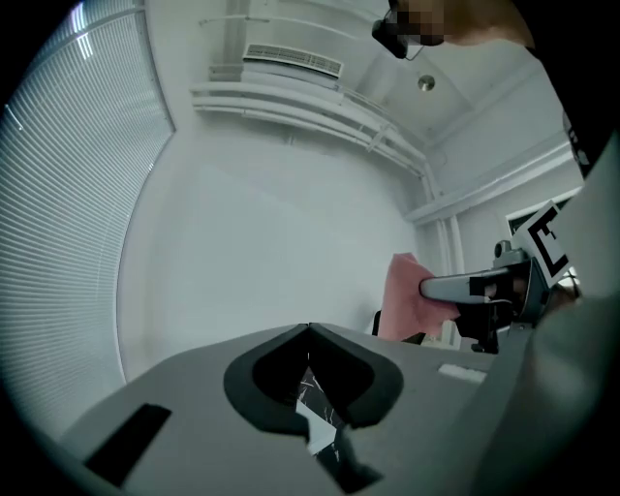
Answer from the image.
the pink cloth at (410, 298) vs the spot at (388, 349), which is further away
the pink cloth at (410, 298)
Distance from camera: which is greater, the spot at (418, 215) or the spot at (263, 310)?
the spot at (418, 215)
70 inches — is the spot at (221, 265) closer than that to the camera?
yep
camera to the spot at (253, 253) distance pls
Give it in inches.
roughly 44.1 inches
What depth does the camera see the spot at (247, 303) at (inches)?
roughly 40.7 inches
